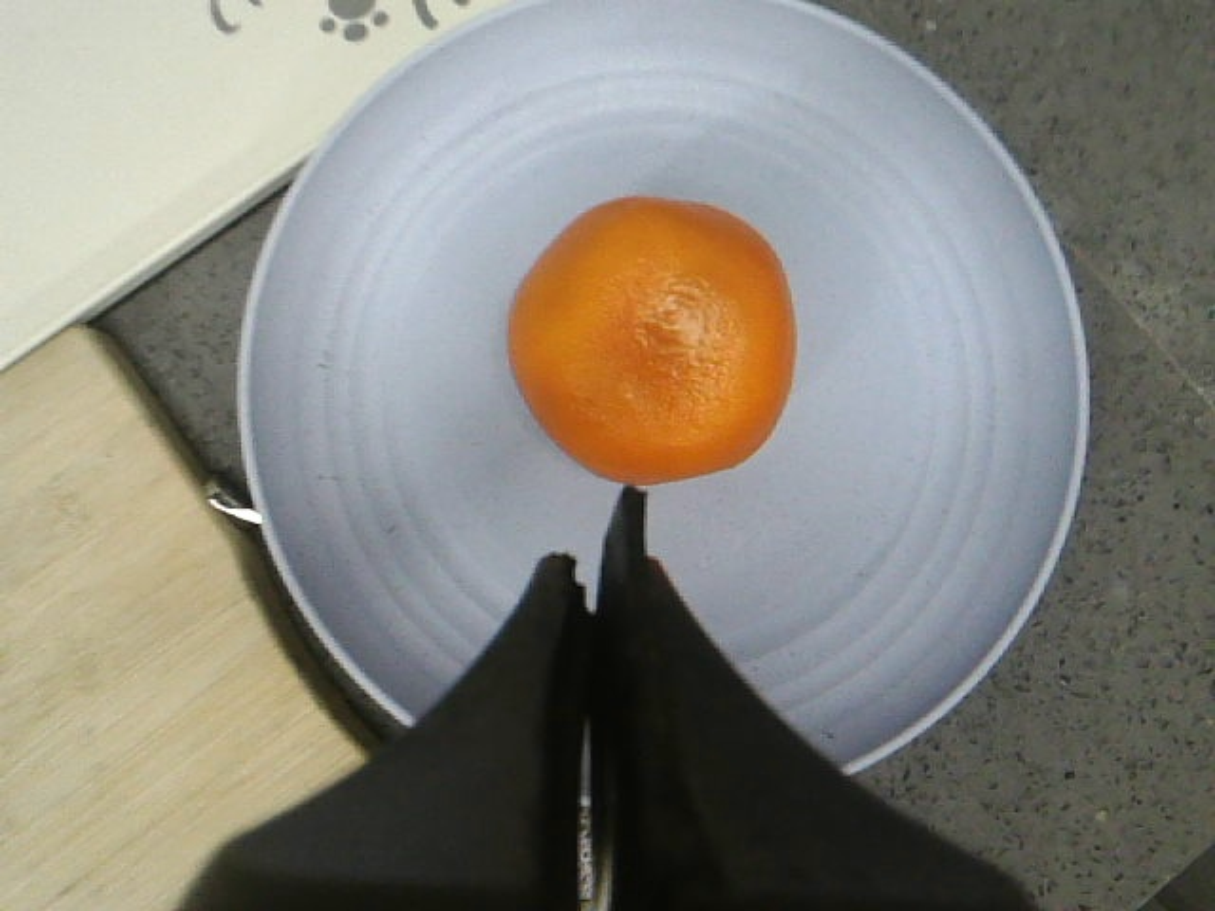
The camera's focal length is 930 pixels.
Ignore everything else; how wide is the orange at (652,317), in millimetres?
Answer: Roughly 70 mm
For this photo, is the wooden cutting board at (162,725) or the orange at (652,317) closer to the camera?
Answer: The orange
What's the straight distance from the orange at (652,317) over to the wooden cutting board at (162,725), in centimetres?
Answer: Roughly 17.0 cm
